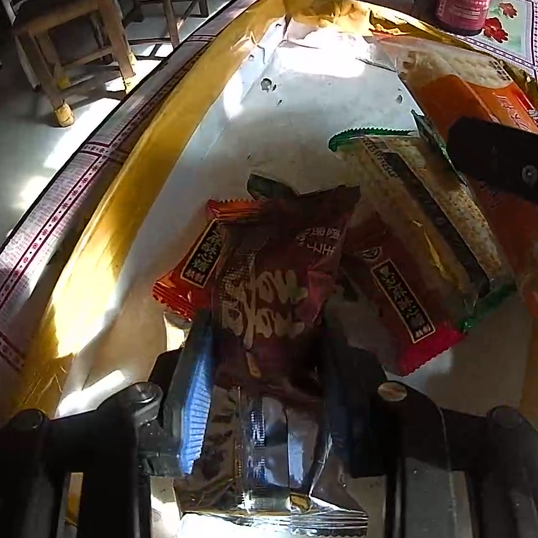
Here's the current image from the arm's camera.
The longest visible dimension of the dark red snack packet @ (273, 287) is 0.058 meters.
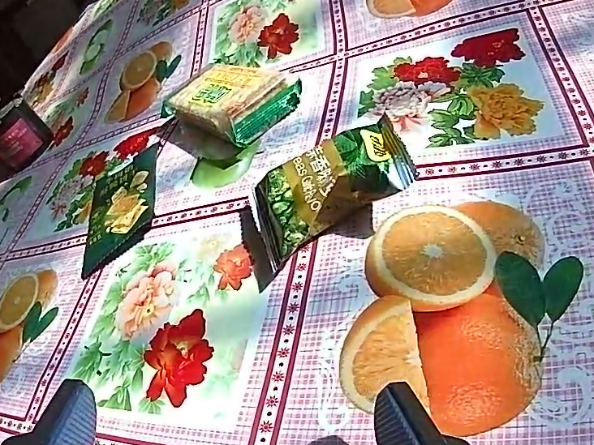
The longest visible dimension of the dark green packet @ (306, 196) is 0.069 meters.
